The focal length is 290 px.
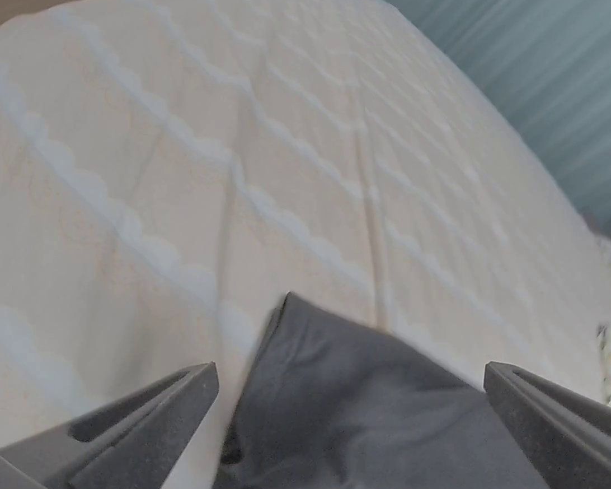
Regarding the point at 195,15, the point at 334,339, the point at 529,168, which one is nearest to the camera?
the point at 334,339

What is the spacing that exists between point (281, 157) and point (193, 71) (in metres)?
0.109

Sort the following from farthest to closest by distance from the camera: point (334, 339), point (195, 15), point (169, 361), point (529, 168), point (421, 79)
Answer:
1. point (529, 168)
2. point (421, 79)
3. point (195, 15)
4. point (334, 339)
5. point (169, 361)

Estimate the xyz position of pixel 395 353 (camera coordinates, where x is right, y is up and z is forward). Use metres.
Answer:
(0.054, -0.069, 0.170)

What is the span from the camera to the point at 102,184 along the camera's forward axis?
145mm

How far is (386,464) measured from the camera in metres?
0.132

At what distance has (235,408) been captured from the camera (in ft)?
0.427

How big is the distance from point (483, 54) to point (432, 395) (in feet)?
5.016

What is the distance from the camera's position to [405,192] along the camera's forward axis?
11.17 inches

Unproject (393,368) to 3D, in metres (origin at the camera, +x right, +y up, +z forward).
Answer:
(0.051, -0.076, 0.164)

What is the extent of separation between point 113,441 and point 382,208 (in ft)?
0.778

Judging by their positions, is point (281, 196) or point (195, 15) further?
point (195, 15)

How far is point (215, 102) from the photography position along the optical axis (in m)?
0.213

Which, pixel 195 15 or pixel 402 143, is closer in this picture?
pixel 195 15

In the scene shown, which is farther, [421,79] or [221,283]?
[421,79]

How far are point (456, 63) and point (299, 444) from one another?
1585 mm

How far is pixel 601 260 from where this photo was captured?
3.013 feet

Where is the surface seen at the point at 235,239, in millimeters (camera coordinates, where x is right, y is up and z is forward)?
(-42, 3, 173)

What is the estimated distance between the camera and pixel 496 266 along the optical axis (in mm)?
314

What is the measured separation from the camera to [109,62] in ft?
0.567

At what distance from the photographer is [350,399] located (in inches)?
5.67

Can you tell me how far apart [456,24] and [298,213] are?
1462mm

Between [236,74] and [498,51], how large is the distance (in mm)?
1438
